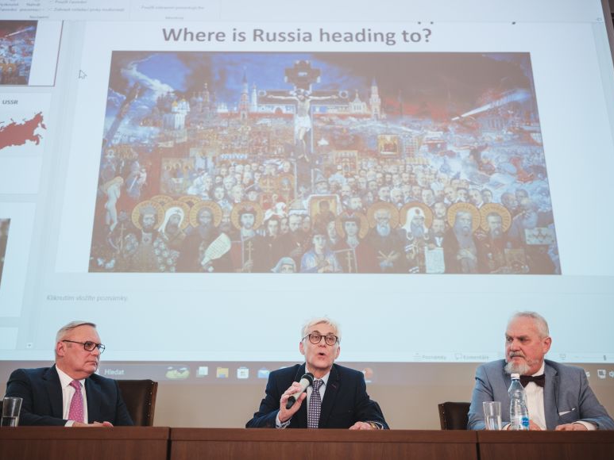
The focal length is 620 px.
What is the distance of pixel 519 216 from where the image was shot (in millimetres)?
3506

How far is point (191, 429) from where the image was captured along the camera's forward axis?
1.82 meters

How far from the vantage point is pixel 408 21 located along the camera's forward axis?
3.95m

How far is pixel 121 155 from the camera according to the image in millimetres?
3568

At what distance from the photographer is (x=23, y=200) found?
11.4 feet

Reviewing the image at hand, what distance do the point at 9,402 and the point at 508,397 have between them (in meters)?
1.92

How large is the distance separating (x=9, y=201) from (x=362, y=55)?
2.24 m

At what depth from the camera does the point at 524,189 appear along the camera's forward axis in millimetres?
3562

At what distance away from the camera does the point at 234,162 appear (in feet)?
11.8

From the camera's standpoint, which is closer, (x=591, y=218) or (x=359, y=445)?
(x=359, y=445)

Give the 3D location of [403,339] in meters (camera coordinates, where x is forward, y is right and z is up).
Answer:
(3.31, 0.51, -0.58)

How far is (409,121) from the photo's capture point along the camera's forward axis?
3.70 metres

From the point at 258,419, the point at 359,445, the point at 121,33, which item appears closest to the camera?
the point at 359,445

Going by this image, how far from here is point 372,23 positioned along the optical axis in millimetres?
3941

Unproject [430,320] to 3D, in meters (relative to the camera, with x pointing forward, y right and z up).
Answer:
(3.34, 0.65, -0.48)

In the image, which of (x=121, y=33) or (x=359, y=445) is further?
(x=121, y=33)

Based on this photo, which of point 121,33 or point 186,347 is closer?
point 186,347

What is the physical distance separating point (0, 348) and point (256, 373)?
1.34m

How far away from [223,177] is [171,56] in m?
0.87

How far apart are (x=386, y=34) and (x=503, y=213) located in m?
1.34

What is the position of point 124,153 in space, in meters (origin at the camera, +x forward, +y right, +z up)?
(3.57, -1.05, 0.44)

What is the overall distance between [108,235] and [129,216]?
156mm

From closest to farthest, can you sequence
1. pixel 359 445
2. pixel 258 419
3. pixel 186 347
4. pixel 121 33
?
pixel 359 445 < pixel 258 419 < pixel 186 347 < pixel 121 33
